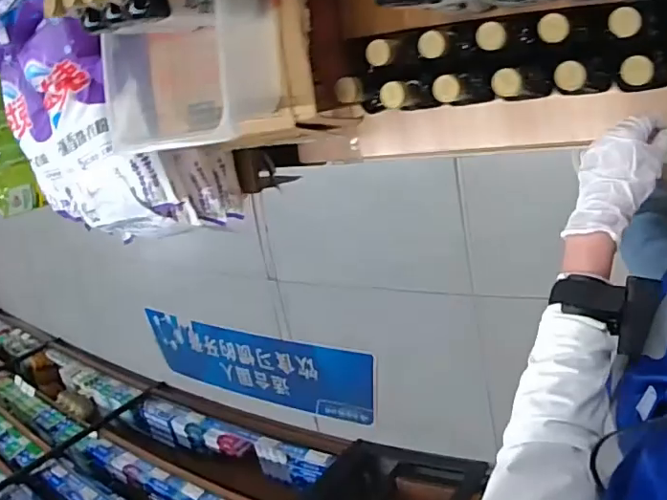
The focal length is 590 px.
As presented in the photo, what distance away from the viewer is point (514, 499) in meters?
0.36

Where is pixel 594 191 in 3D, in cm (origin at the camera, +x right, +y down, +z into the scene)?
(23.3, -5.0, 48.8)

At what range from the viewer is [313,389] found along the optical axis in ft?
7.67

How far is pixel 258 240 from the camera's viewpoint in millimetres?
2228

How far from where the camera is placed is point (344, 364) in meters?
2.21

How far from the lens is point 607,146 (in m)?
0.49

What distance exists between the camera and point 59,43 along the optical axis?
80.2cm

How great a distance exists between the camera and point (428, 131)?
0.94 meters

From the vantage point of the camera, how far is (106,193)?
3.029 feet

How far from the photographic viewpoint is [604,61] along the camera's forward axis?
1.877ft

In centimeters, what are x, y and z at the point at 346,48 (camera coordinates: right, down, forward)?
(0.9, -26.8, 76.8)
